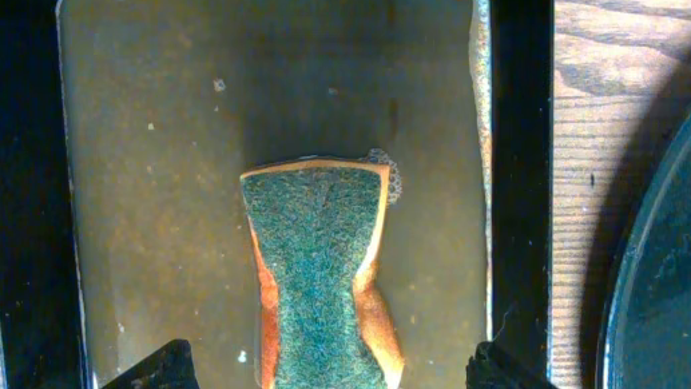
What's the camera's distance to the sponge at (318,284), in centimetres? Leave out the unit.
15.0
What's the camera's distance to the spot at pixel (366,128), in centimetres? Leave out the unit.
17.8
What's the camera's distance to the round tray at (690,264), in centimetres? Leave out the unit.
18.6
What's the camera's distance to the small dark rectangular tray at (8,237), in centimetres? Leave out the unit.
14.0
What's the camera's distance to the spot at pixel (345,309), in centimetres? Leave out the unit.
15.0
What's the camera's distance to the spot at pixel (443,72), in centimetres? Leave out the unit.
17.8
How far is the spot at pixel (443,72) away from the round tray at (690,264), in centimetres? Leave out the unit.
13.3
